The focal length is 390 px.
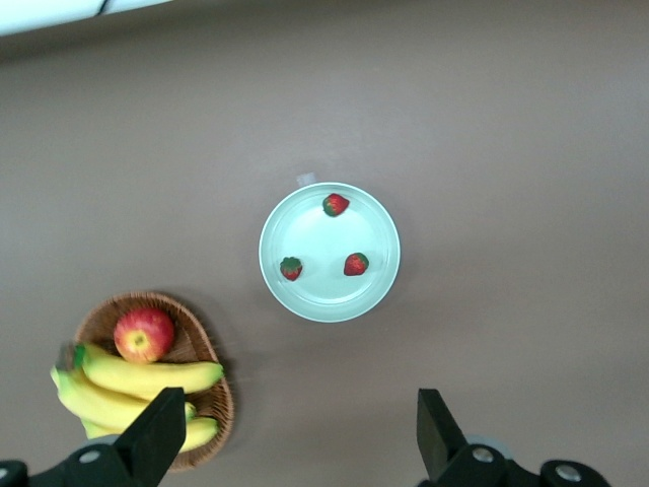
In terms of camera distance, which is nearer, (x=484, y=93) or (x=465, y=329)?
(x=484, y=93)

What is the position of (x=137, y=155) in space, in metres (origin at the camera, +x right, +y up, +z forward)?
(-0.275, 0.133, 0.565)

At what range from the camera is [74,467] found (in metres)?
0.099

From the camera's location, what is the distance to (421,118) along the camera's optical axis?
550mm

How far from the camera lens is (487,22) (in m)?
0.534

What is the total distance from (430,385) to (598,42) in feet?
1.763

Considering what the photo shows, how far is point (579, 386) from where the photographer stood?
1.927 feet

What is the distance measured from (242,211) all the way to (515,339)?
1.460 feet

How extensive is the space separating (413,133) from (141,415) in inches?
20.12

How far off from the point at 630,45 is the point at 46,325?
3.065 feet

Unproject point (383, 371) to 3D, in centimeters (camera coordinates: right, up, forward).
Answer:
(8.5, -18.7, 59.2)

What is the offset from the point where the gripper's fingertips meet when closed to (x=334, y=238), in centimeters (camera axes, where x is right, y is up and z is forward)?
(2.0, 7.5, 40.4)

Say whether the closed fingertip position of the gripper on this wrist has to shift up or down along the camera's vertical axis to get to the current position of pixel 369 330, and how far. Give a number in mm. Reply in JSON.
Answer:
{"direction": "down", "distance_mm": 60}

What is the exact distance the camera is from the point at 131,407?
53.2 cm

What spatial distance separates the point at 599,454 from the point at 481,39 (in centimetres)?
64.0

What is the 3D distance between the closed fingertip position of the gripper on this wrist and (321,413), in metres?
0.477

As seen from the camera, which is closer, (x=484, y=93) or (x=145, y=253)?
(x=484, y=93)

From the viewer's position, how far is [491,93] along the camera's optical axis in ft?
1.785

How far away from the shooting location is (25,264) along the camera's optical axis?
0.587m

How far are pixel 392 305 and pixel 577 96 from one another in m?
0.390

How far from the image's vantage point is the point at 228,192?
0.568 m

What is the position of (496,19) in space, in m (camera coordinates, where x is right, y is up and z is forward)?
(0.231, 0.312, 0.533)

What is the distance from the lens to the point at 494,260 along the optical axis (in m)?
0.570

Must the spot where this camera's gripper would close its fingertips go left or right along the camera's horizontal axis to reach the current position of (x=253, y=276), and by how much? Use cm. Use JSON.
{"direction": "left", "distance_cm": 10.0}

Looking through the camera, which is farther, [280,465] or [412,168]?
[280,465]
